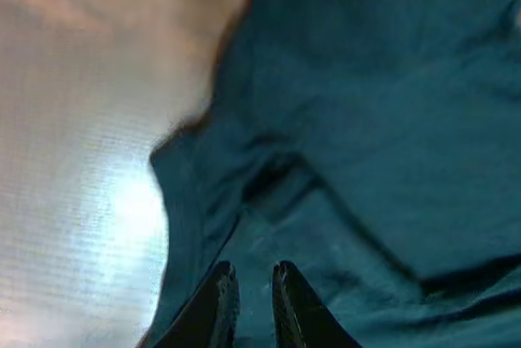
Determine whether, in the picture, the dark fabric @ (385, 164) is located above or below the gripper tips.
above
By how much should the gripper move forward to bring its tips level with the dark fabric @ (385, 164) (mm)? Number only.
135
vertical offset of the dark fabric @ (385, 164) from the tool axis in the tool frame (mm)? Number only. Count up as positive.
-36
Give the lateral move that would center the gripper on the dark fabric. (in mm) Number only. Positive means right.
87
